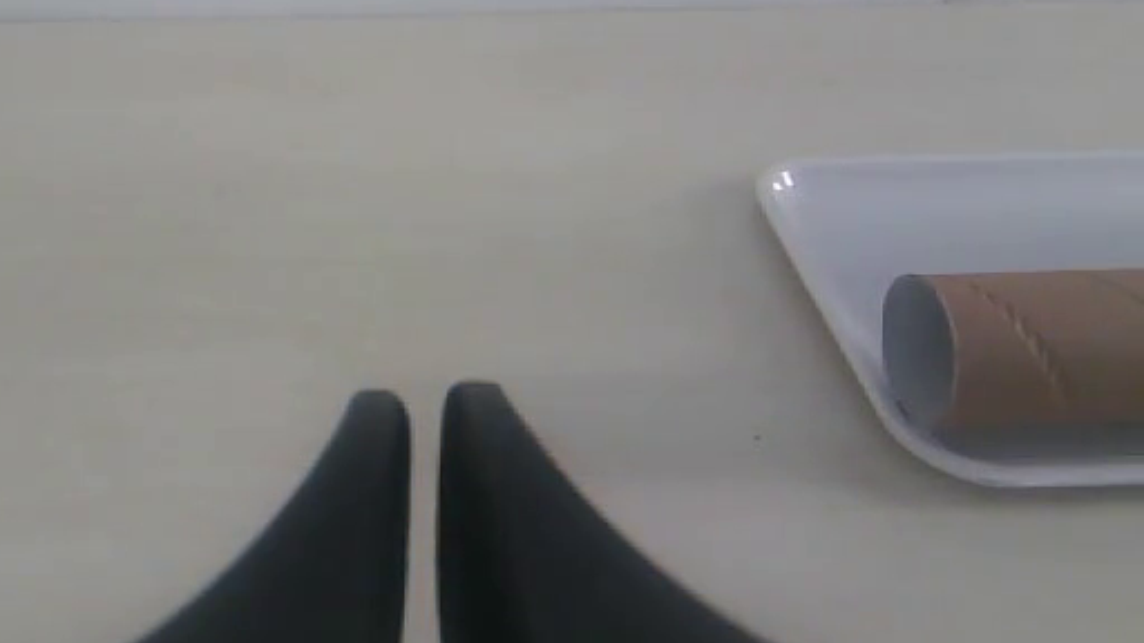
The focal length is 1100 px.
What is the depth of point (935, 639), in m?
0.308
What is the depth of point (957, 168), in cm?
50.4
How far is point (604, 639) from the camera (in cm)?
6.9
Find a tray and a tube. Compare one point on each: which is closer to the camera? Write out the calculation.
Tray: pixel (966, 217), depth ≈ 48.2 cm
Tube: pixel (1031, 344), depth ≈ 34.0 cm
Comparison: 34.0 < 48.2
Answer: tube
